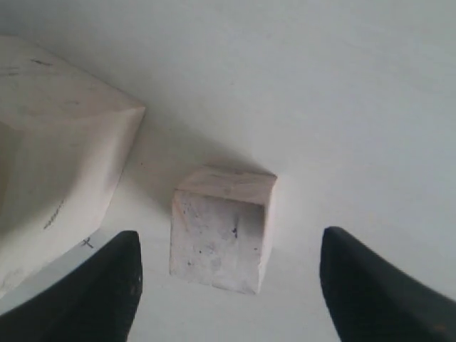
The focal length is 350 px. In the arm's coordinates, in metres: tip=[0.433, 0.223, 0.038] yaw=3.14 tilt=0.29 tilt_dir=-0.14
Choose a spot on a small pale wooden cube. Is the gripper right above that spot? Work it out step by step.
Small pale wooden cube: at (221, 224)
Where the gripper would land: (242, 231)
Error right in the picture: about -0.009 m
Error up in the picture: about 0.002 m
Picture right, in the arm's axes = (cos(yaw), sin(yaw)) = (cos(3.14), sin(3.14)) = (-1.000, 0.002)
Picture up, in the arm's axes = (-sin(yaw), cos(yaw)) = (-0.002, -1.000)
Move = error right * picture right + error up * picture up = -0.009 * (-1.000, 0.002) + 0.002 * (-0.002, -1.000) = (0.009, -0.002) m
Target = tip + move = (0.433, 0.223) + (0.009, -0.002) = (0.442, 0.221) m
Length of the move = sqrt(0.009^2 + (-0.002)^2) = 0.009 m
Lined up (within 0.02 m)? 0.009 < 0.02, so yes
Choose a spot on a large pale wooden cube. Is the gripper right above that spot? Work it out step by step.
Large pale wooden cube: at (68, 126)
Where the gripper would land: (242, 231)
Error right in the picture: about -0.063 m
Error up in the picture: about 0.039 m
Picture right, in the arm's axes = (cos(yaw), sin(yaw)) = (cos(3.14), sin(3.14)) = (-1.000, 0.002)
Picture up, in the arm's axes = (-sin(yaw), cos(yaw)) = (-0.002, -1.000)
Move = error right * picture right + error up * picture up = -0.063 * (-1.000, 0.002) + 0.039 * (-0.002, -1.000) = (0.063, -0.039) m
Target = tip + move = (0.433, 0.223) + (0.063, -0.039) = (0.496, 0.184) m
Length of the move = sqrt(0.063^2 + (-0.039)^2) = 0.074 m
Lined up (within 0.02 m)? 0.074 >= 0.02, so no
